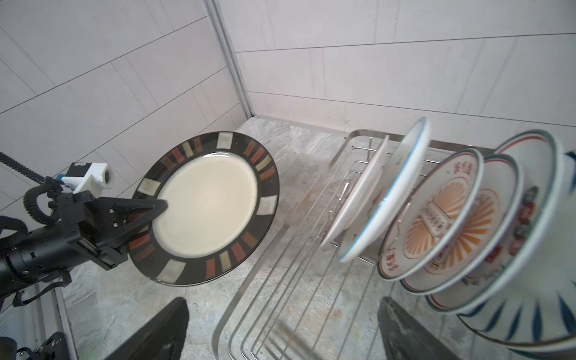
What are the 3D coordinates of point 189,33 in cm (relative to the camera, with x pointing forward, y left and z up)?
(58.8, 25.6, 43.8)

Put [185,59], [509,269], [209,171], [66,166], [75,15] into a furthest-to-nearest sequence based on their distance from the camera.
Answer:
[185,59] > [66,166] > [75,15] > [209,171] > [509,269]

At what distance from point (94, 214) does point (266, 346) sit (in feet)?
0.943

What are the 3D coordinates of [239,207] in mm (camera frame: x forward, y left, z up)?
(278, 52, -18)

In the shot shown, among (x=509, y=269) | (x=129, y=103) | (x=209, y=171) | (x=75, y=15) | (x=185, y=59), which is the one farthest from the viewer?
(x=185, y=59)

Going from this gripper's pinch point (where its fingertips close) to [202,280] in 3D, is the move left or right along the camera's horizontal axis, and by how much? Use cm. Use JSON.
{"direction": "left", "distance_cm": 8.3}

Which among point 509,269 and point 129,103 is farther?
point 129,103

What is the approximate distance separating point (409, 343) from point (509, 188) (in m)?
0.207

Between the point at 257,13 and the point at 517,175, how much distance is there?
24.48 inches

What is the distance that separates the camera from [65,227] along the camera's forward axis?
221 millimetres

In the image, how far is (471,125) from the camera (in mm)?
407

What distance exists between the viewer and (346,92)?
0.527 metres

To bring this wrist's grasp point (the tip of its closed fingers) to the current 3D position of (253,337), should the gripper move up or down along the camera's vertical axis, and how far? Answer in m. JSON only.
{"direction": "down", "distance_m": 0.156}

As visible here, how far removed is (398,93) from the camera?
45.2cm

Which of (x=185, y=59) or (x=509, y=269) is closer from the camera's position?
(x=509, y=269)

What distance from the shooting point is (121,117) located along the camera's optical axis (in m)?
0.535

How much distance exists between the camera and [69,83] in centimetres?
45.0

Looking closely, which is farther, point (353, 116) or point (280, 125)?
point (280, 125)

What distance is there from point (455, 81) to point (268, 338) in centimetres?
53.7

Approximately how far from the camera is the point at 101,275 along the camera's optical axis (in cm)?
46.5

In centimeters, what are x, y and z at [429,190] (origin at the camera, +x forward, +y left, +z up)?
(30.0, -22.7, 0.4)

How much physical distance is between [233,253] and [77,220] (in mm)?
178

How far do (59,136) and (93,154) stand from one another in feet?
0.219

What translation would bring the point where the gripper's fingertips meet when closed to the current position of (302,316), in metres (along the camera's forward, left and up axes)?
(0.217, -0.040, -0.125)

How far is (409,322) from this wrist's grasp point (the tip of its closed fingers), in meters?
0.054

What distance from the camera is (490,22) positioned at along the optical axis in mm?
313

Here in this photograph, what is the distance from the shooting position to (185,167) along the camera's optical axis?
33.4cm
